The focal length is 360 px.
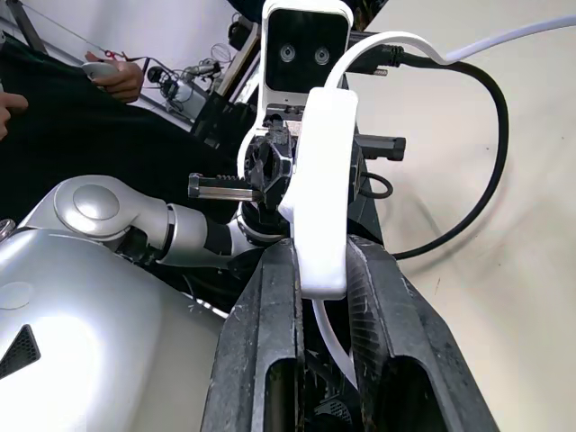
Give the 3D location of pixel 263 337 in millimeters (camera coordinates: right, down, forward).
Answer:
(-3, 21, 61)

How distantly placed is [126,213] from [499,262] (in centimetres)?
29.1

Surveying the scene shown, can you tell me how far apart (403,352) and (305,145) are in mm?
55

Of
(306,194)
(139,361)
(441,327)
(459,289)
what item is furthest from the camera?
(459,289)

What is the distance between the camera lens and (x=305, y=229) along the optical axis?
85mm

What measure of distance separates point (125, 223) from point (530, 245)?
11.95 inches

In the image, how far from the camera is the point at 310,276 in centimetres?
8.3

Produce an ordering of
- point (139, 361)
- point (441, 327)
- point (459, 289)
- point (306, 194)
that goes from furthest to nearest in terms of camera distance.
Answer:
point (459, 289) → point (139, 361) → point (306, 194) → point (441, 327)

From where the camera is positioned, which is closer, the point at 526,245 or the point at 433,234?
the point at 526,245

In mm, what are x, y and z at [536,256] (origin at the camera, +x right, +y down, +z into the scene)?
(161, 26, 222)

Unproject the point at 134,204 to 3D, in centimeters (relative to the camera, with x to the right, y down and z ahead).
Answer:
(-13.2, -1.0, 31.5)

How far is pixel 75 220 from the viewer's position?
10.66 inches

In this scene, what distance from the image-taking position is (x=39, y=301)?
0.596ft

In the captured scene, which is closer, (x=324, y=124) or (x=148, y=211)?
(x=324, y=124)

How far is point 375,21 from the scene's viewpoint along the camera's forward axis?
62.9cm

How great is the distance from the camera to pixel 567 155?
0.755 feet

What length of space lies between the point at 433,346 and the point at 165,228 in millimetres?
303

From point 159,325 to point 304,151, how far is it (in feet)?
0.514

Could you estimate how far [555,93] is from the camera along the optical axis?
0.253 m

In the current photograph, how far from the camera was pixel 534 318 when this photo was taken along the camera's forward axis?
209 mm

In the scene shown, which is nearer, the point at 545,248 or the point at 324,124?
the point at 324,124

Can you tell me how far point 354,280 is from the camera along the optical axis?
0.271 ft

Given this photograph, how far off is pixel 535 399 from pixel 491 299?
0.062m
